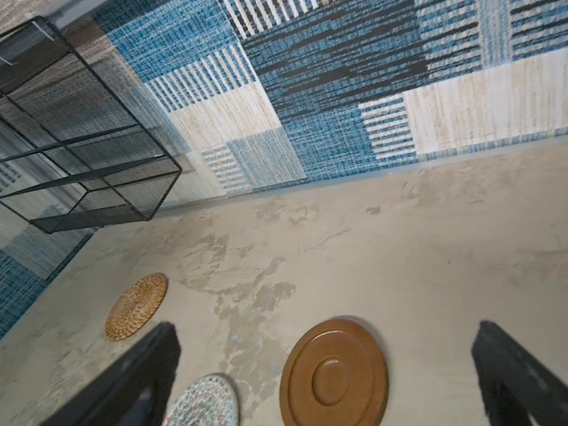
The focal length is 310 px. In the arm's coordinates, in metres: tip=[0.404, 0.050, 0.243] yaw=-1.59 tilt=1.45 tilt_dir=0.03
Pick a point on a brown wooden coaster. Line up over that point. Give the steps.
Brown wooden coaster: pixel (336, 377)
Where the gripper would land: below the picture
Gap right in the picture ≈ -0.081 m
Gap up in the picture ≈ 0.092 m
Picture right, in the arm's axes = (cos(yaw), sin(yaw)) = (cos(-1.59), sin(-1.59)) = (-0.019, -1.000)
Picture up, in the arm's axes = (-sin(yaw), cos(yaw)) = (1.000, -0.019)
Move = gap right × picture right + gap up × picture up = -0.081 × (-0.019, -1.000) + 0.092 × (1.000, -0.019) = (0.094, 0.079) m
Goal = tip + move = (0.404, 0.050) + (0.094, 0.079) = (0.498, 0.129) m
Distance to move = √(0.094² + 0.079²) = 0.123 m
Lined up already (within 0.02 m)? 0.123 ≥ 0.02, so no
